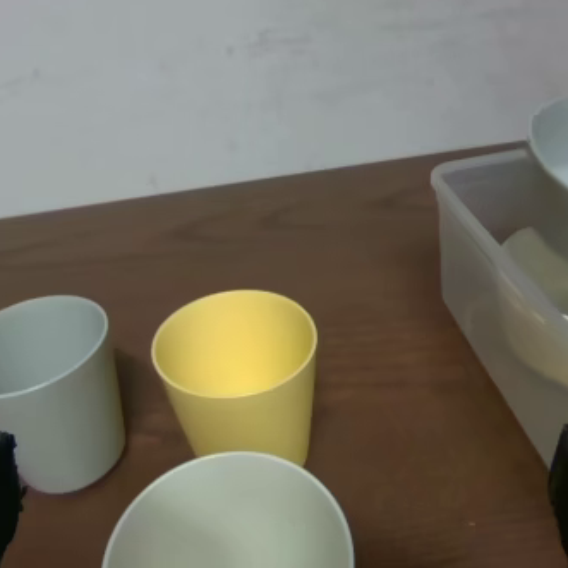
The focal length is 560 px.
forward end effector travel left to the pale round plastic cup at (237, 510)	7.8 cm
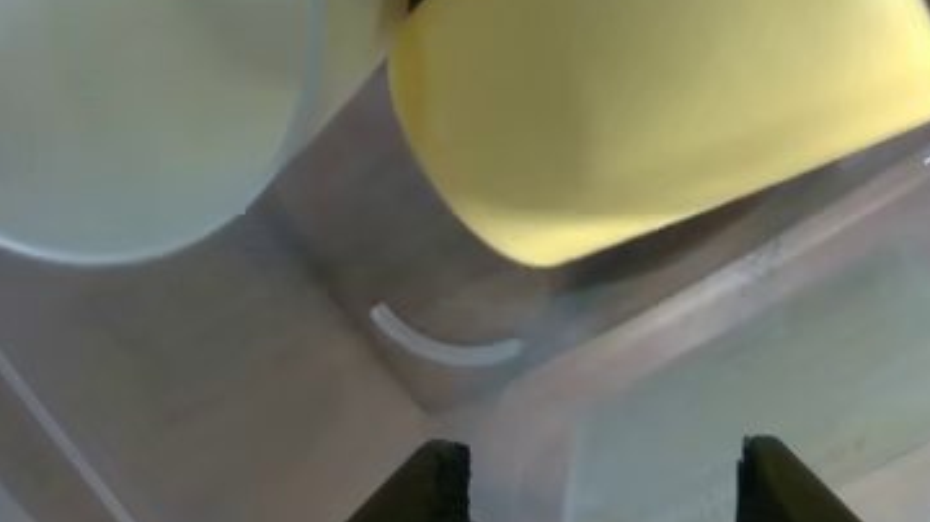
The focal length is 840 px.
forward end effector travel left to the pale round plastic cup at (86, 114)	6.2 cm
